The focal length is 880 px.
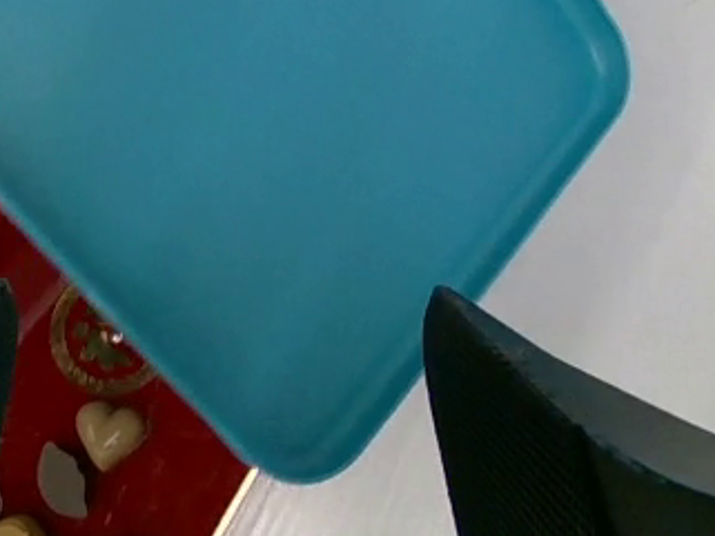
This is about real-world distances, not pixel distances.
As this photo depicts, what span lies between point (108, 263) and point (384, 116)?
0.09m

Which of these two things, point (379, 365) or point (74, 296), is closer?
point (379, 365)

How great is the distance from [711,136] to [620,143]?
37 millimetres

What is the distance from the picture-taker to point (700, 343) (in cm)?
37.6

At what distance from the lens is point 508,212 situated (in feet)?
0.92

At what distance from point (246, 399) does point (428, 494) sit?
0.528 ft

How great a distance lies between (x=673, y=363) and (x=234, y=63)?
23.3 centimetres

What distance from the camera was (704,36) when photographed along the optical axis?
0.39 meters

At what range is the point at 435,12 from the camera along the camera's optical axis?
268 millimetres

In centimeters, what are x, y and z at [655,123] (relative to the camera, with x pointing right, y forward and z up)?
(12.5, 38.8, 6.2)

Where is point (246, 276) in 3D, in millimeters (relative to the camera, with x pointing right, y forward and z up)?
(-30, 233, -2)

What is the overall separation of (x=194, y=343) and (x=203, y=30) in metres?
0.08

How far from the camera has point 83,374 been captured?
36.9cm

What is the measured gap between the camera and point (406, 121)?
0.26m

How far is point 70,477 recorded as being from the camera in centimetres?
35.7

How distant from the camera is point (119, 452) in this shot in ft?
1.18

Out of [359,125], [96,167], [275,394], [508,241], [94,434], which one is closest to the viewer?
[96,167]

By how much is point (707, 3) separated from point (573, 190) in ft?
0.34

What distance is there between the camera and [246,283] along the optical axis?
23.3 cm

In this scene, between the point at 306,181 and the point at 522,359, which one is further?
the point at 306,181

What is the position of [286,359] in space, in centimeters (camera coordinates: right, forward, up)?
(-2.0, 23.6, -2.4)

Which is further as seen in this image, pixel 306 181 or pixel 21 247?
pixel 21 247

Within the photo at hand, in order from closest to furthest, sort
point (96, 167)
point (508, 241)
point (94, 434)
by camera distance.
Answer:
1. point (96, 167)
2. point (508, 241)
3. point (94, 434)
